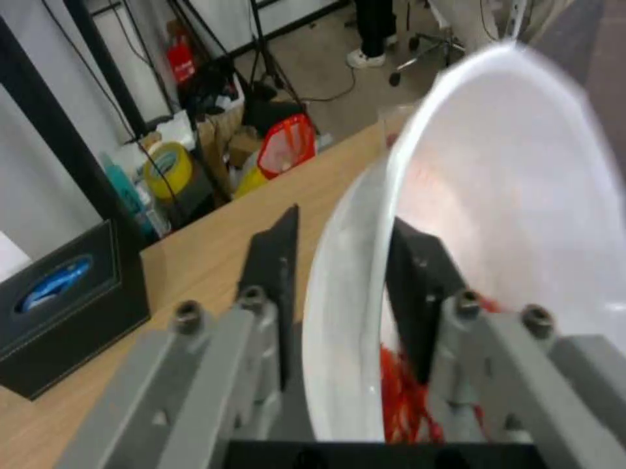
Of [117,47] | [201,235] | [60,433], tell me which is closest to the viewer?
[60,433]

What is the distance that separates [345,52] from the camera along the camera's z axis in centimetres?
246.9

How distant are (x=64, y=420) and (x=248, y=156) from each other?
1403mm

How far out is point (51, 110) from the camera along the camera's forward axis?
0.561 metres

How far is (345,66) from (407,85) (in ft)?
1.639

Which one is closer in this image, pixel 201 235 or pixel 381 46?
pixel 201 235

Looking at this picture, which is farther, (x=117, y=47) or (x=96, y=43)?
(x=117, y=47)

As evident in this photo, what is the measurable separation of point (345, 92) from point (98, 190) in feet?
5.939

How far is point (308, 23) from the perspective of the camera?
9.566ft

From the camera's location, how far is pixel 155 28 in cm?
199.2

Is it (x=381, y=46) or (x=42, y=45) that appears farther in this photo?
(x=381, y=46)

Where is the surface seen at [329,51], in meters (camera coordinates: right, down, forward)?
(0.143, -1.125, 2.537)

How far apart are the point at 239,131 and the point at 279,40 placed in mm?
1214

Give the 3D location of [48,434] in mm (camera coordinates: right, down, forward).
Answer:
(-405, 227, 482)

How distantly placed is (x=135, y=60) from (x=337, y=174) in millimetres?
1311

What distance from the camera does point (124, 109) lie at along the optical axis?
1.136 meters

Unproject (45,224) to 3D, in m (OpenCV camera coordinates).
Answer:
(-0.536, -0.020, 0.629)

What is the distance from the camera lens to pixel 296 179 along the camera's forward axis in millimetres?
656

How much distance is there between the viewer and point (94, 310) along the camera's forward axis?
1.584ft

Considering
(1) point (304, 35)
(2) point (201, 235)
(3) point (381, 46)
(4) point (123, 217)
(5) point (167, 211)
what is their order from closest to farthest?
(2) point (201, 235) < (4) point (123, 217) < (5) point (167, 211) < (3) point (381, 46) < (1) point (304, 35)

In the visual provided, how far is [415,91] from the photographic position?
206.0 cm

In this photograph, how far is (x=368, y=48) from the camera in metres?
2.284

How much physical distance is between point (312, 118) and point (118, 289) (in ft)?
5.871
